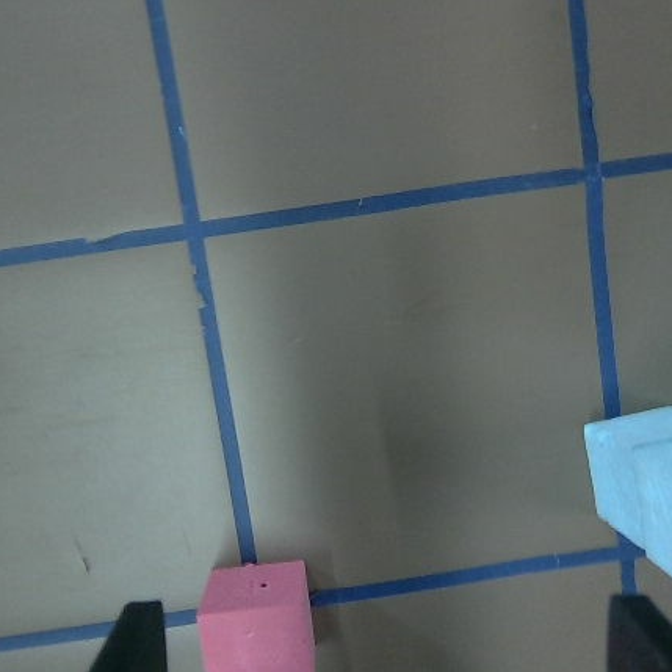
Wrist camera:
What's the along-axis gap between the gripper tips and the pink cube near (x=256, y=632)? 25.1 cm in the pointing direction.
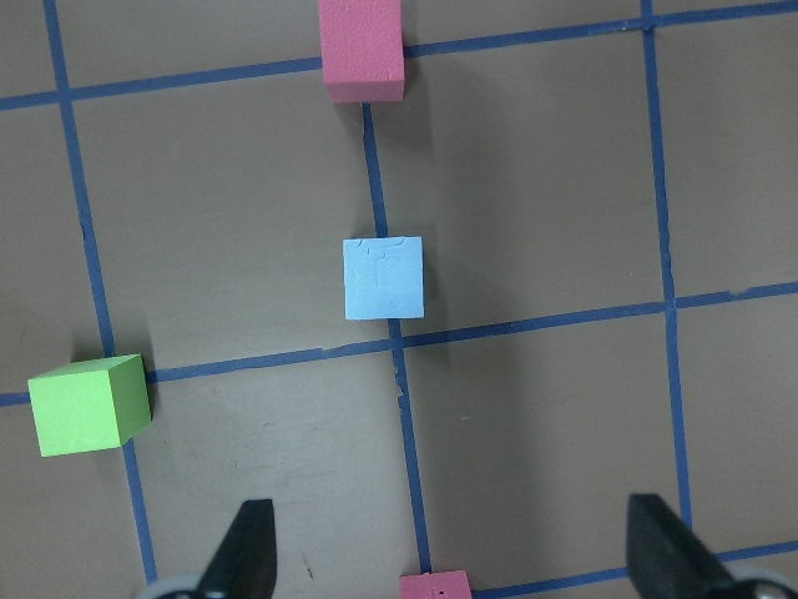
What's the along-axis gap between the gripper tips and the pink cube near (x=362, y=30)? 28.0 cm in the pointing direction.
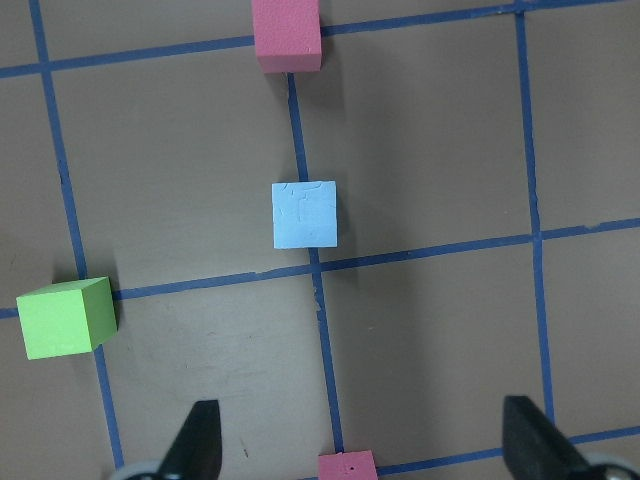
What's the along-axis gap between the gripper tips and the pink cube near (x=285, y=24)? 27.4 cm in the pointing direction.
